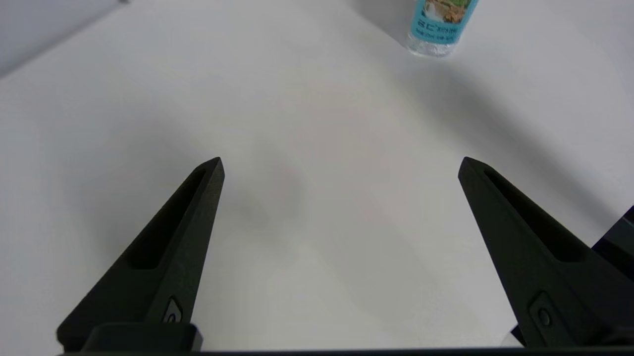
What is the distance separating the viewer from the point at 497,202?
0.10 metres

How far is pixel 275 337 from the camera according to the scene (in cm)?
28.8

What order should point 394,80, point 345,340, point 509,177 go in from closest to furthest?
point 345,340
point 509,177
point 394,80

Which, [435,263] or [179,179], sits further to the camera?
[179,179]

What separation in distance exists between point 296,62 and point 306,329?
29.1 cm

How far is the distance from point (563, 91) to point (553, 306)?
1.208ft

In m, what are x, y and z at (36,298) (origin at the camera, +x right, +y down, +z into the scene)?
(-0.278, 0.114, 0.309)

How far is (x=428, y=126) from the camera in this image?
1.126 ft

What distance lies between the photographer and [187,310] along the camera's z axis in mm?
85

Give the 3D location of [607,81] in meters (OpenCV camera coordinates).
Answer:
(0.313, -0.110, 0.347)

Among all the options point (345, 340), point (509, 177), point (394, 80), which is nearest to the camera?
point (345, 340)

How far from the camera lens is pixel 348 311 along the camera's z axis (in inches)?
11.49

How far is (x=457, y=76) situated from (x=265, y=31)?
0.775 feet

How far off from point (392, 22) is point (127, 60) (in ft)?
1.08

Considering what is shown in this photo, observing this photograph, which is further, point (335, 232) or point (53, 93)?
point (53, 93)

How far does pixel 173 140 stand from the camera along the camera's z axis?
35.4 centimetres

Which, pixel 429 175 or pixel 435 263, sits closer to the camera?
pixel 435 263

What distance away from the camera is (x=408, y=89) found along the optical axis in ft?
1.18

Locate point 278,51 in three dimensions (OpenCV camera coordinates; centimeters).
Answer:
(-5.3, -15.8, 38.3)

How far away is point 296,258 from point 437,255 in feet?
0.44

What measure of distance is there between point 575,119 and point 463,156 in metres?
0.13

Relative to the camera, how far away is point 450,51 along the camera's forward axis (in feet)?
1.19

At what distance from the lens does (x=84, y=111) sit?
0.37m
